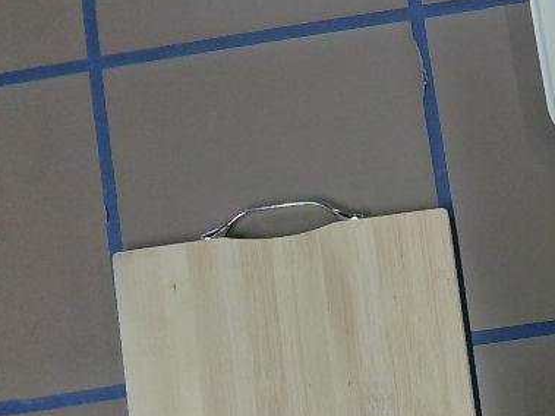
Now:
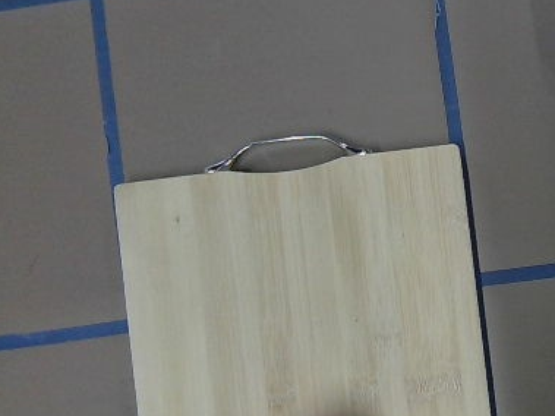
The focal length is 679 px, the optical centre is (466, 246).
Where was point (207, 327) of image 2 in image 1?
[203, 391]
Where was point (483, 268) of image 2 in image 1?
[474, 328]
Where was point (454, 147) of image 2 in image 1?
[443, 211]
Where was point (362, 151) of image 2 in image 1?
[353, 216]
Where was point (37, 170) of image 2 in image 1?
[38, 239]
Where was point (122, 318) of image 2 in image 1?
[120, 383]
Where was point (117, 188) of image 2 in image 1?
[116, 256]
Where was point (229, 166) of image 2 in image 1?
[224, 232]
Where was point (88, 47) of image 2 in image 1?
[88, 119]
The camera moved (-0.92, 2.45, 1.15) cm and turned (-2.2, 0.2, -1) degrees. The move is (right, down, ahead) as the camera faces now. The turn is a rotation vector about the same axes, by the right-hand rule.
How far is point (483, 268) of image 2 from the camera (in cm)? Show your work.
Match in image 1: (474, 328)
Lens distortion: small
Corrected for the turn = (474, 328) rotated by (2.2, -0.2, 1) degrees = (470, 302)
Shift in y = 302 - 268 = 34 px
Pixels from centre = 302 - 246 = 56 px
Depth = (focal length * move down - pixels from centre * move ahead) / shift = (679 * 2.45 - 56 * 1.15) / 34 = (1663.55 - 64.4) / 34 = 1599.15 / 34 = 47.0 cm
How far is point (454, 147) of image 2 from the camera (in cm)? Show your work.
Match in image 1: (443, 211)
Lens distortion: small
Corrected for the turn = (443, 211) rotated by (2.2, -0.2, 1) degrees = (441, 184)
Shift in y = 184 - 147 = 37 px
Pixels from centre = 184 - 246 = -62 px
Depth = (focal length * move down - pixels from centre * move ahead) / shift = (679 * 2.45 - (-62) * 1.15) / 37 = (1663.55 - (-71.3)) / 37 = 1734.85 / 37 = 46.9 cm
